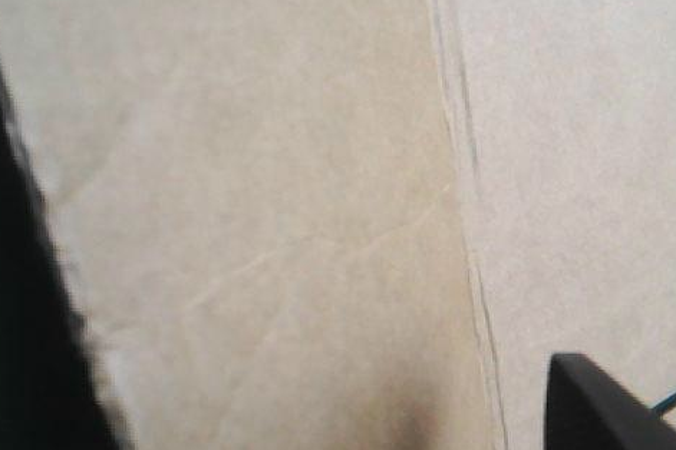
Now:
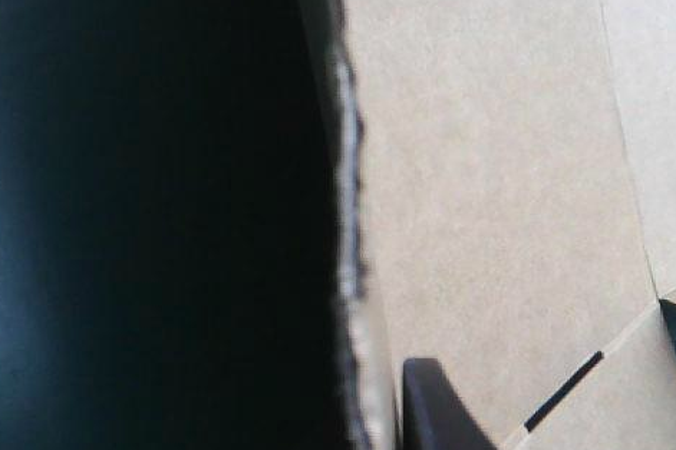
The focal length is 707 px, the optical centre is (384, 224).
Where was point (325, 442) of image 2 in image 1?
on the gripper
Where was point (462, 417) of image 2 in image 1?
on the gripper
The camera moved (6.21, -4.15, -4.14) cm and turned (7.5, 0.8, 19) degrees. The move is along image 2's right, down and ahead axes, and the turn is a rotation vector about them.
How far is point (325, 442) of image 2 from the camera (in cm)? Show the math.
Match in image 1: it moves with the camera, so can't triangulate
Depth by eye ~ 8.9 cm
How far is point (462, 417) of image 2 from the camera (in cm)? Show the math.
Match in image 1: it moves with the camera, so can't triangulate
Depth by eye ~ 9.5 cm
